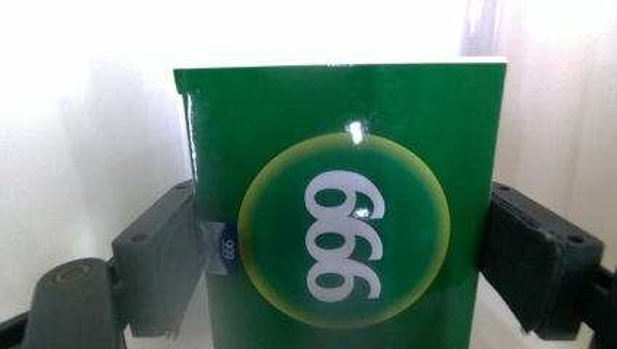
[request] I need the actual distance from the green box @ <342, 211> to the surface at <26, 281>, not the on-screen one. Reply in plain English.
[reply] The green box @ <342, 211> and the surface at <26, 281> are 23.6 centimetres apart.
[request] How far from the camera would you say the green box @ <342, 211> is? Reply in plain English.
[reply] Along the camera's viewing axis, the green box @ <342, 211> is 7.6 centimetres out.
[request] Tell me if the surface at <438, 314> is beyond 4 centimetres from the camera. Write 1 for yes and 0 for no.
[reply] 1
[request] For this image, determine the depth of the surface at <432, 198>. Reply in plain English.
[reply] The z-distance from the camera to the surface at <432, 198> is 7.5 centimetres.
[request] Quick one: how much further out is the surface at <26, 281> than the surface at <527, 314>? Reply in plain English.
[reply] The depth offset of the surface at <26, 281> relative to the surface at <527, 314> is 13.4 centimetres.
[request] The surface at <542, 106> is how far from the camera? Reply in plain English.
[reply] Relative to the camera, the surface at <542, 106> sits at a depth of 15.5 centimetres.
